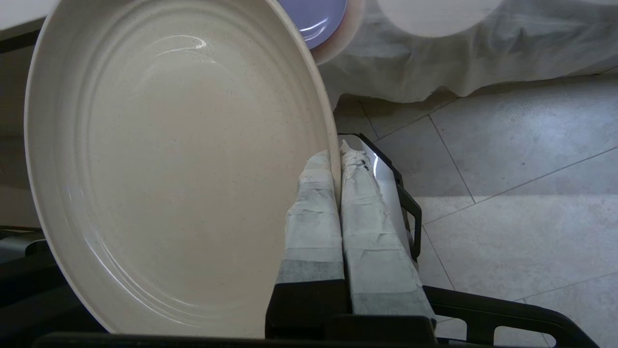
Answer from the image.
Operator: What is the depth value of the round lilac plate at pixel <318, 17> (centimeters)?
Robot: Around 63 cm.
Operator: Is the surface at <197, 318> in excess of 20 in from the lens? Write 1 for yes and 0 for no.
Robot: 0
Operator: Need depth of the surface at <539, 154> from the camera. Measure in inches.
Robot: Around 37 in.
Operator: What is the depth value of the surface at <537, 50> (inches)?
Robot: Around 22 in.
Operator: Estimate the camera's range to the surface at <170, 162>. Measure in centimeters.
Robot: Around 18 cm.
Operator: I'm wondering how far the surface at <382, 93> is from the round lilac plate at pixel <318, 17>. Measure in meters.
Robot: Around 0.22 m.
